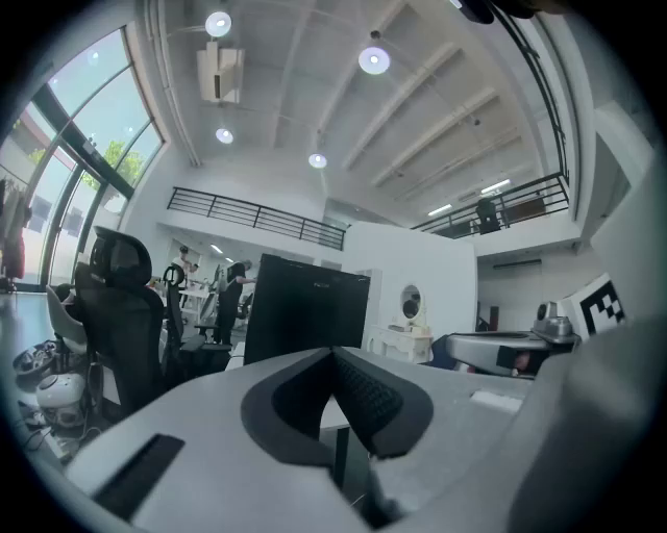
Taking depth into account, the fridge seen at <307, 308> and the spot at pixel <450, 181> are 6.83m apart.
Between the fridge seen at <307, 308> and the spot at pixel <335, 122>, the one lying at greater depth is the spot at pixel <335, 122>.
Out of the spot at pixel <400, 288> and the spot at pixel <447, 264>, the one further from the camera is the spot at pixel <400, 288>.
Straight-line distance, the spot at pixel <400, 288> to the spot at pixel <335, 122>: 4.77m.
The camera is separated from the spot at pixel <246, 165> by 4.21m.
The direct distance between the spot at pixel <447, 264> and the spot at pixel <338, 233> works out to 3.82m.
The spot at pixel <214, 237> sits 3.92m from the camera.
